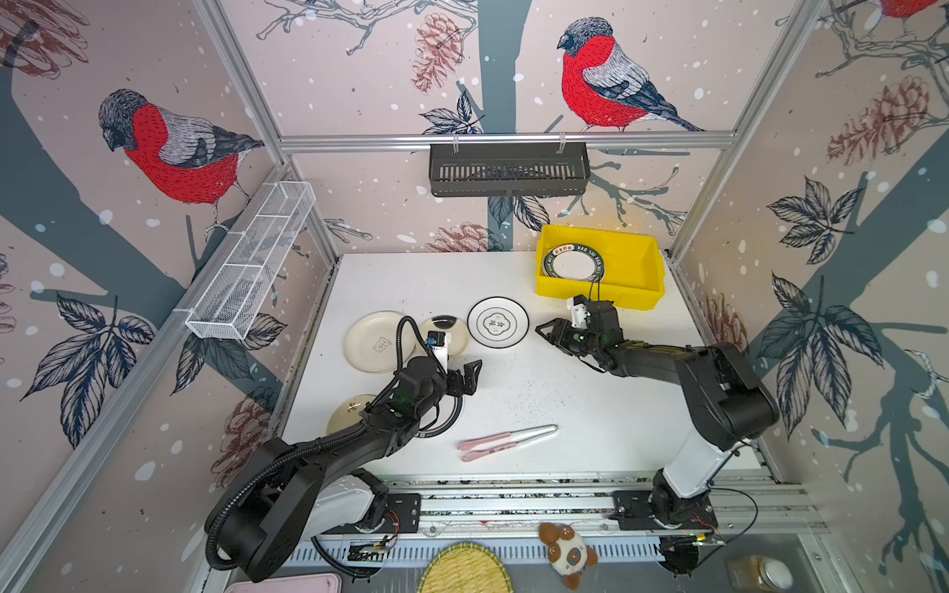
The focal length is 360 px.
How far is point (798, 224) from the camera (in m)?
0.768
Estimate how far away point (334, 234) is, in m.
1.236
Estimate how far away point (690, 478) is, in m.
0.600
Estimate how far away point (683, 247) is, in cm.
123.8
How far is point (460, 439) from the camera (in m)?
0.845
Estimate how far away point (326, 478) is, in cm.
47.8
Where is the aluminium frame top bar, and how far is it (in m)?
(695, 141), 0.965 m
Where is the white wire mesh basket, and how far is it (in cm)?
(285, 203), 94.7 cm
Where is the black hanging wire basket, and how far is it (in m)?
(505, 173), 1.085 m
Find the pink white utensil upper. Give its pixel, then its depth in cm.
(464, 444), 81.9 cm
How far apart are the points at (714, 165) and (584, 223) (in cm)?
39.3
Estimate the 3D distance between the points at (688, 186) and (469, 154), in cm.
67.2
